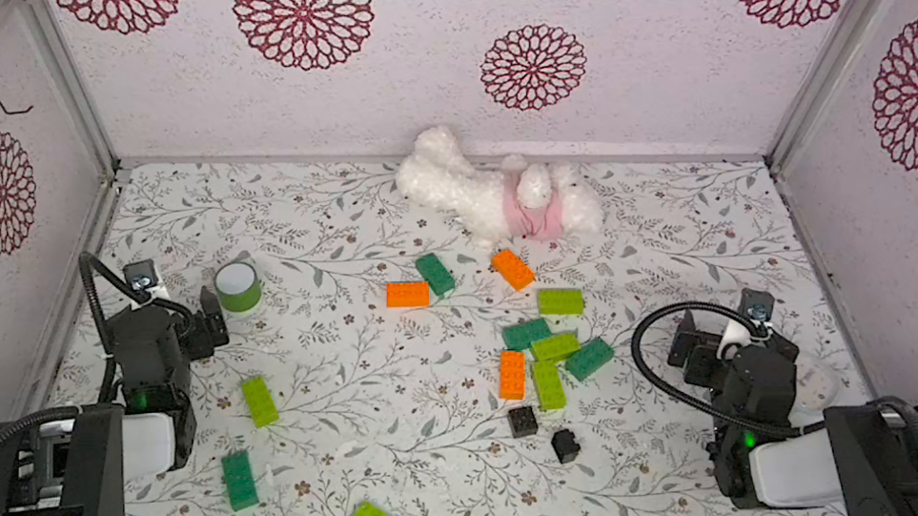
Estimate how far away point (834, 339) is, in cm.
101.6
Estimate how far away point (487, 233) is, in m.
1.087
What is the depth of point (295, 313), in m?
1.041
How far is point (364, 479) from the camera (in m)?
0.888
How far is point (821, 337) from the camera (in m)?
1.017
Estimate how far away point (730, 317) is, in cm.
79.8
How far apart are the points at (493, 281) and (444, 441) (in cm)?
26.6
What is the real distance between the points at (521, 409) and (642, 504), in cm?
18.2
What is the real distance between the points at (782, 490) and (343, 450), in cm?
50.1
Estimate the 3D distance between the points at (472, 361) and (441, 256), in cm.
18.5
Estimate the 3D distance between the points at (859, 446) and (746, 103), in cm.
82.4
